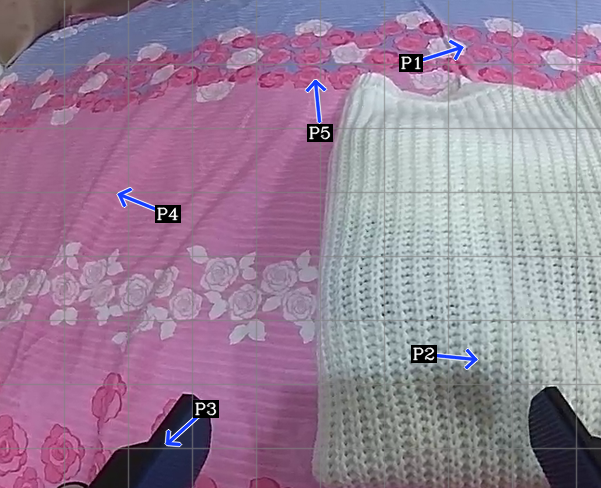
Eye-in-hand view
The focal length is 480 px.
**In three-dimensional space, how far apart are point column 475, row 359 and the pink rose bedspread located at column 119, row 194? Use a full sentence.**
The segment joining point column 475, row 359 and the pink rose bedspread located at column 119, row 194 has a length of 0.291 m.

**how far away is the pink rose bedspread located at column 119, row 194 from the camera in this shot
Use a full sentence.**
The pink rose bedspread located at column 119, row 194 lies at roughly 0.355 m from the camera.

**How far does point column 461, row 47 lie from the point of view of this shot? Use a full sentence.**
Measured from the camera, point column 461, row 47 is 0.390 m away.

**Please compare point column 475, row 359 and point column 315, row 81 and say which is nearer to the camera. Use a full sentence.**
Of point column 475, row 359 and point column 315, row 81, nearest the camera position is point column 475, row 359.

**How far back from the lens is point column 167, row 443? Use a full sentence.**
By my estimate, point column 167, row 443 is 0.092 m from the camera.

